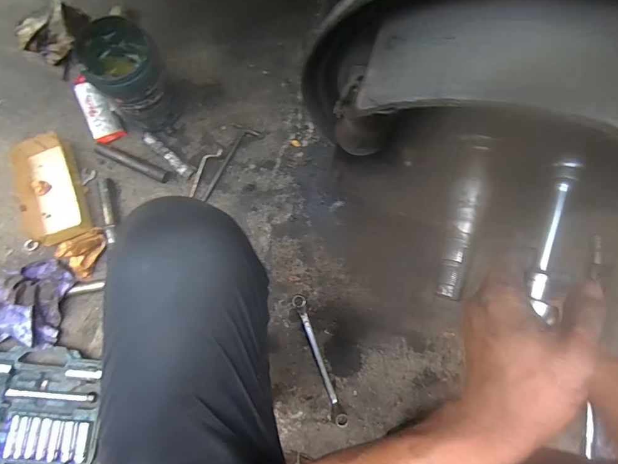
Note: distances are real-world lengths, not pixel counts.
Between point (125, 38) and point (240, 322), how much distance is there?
64.5 centimetres

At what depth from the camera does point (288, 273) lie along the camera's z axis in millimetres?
716

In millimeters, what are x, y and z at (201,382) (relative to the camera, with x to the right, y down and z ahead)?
(-83, 115, 272)

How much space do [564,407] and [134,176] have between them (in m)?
0.765

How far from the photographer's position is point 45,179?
68.6 centimetres

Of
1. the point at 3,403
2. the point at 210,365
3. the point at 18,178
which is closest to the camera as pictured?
the point at 210,365

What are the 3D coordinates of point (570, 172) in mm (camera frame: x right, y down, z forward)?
(201, -46, 278)

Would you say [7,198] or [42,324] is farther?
[7,198]

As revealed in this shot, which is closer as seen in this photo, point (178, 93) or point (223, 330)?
point (223, 330)

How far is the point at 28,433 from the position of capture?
0.596 meters

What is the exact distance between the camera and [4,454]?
0.588 meters

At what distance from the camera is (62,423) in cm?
61.3

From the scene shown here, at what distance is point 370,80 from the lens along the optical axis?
0.815 feet

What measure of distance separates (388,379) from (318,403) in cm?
14.2

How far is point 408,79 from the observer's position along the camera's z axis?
0.737 ft

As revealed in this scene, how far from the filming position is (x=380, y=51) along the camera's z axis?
25.1 centimetres

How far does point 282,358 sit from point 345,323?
0.459 ft

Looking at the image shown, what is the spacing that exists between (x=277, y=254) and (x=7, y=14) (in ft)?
3.037

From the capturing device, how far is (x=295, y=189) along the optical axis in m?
0.754

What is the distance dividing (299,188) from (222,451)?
540mm

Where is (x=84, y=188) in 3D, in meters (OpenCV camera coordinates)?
(-0.455, -0.089, 0.712)

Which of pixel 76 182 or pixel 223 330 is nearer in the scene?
pixel 223 330

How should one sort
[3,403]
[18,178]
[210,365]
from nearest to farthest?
[210,365], [3,403], [18,178]
